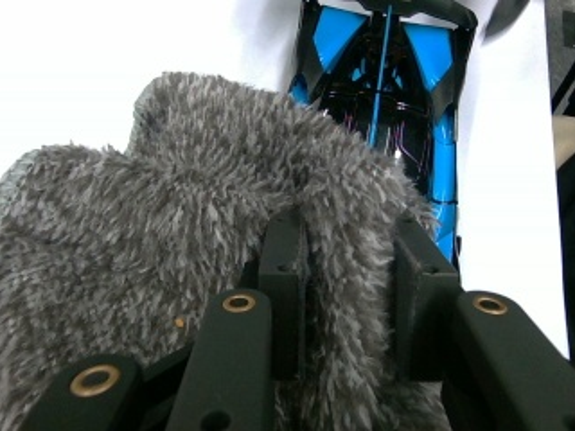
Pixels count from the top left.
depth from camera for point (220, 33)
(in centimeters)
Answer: 18.6 cm
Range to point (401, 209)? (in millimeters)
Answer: 88 mm
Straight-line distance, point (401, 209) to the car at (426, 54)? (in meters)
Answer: 0.084 m
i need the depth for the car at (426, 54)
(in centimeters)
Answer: 14.3 cm
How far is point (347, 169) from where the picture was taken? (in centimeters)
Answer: 8.9 cm
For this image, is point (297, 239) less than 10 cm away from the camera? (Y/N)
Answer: Y
